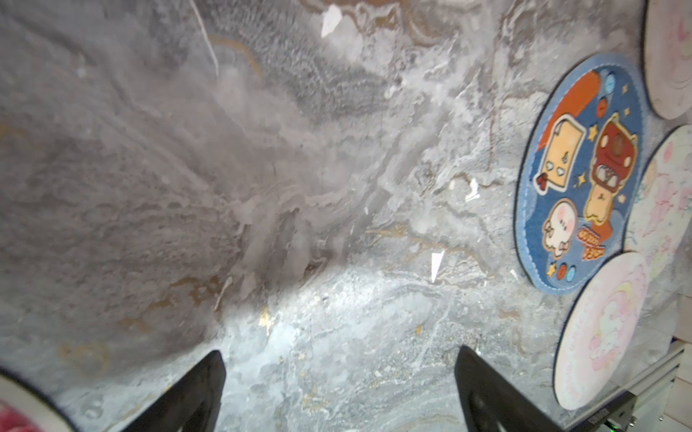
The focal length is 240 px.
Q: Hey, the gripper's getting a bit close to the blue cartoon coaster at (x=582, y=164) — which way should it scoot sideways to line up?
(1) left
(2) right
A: 2
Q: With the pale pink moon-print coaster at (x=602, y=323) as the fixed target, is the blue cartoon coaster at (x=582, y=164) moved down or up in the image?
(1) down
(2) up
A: 1
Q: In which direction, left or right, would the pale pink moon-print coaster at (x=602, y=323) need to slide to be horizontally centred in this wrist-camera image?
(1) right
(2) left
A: 2
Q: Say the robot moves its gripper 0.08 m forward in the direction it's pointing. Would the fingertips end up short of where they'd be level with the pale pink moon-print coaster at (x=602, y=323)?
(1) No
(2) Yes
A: 2
